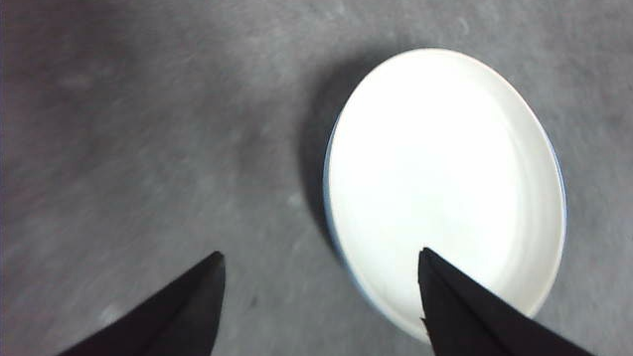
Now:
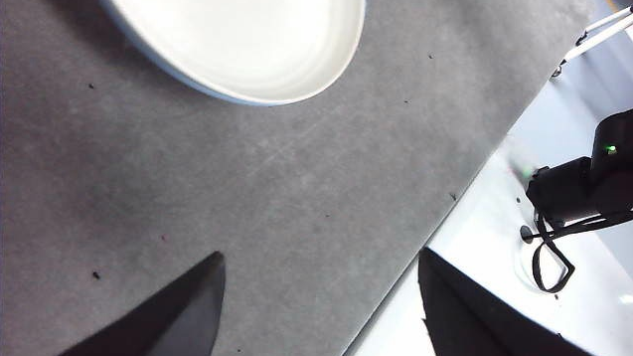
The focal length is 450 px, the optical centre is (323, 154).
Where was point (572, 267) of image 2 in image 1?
out of view
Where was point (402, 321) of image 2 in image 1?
out of view
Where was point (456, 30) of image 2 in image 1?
out of view
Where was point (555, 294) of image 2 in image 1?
out of view
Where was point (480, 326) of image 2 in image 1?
on the gripper
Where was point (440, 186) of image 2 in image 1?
out of view
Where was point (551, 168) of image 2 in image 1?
out of view
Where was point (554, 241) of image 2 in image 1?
out of view
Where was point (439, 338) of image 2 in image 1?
on the gripper
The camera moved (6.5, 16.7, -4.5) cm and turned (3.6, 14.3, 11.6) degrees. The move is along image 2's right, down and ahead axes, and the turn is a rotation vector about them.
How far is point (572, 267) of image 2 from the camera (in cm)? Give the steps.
Same point in image 1: out of view, so can't triangulate
Estimated depth ≈ 50.2 cm
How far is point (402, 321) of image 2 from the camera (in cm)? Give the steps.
Same point in image 1: out of view, so can't triangulate
Estimated depth ≈ 36.7 cm
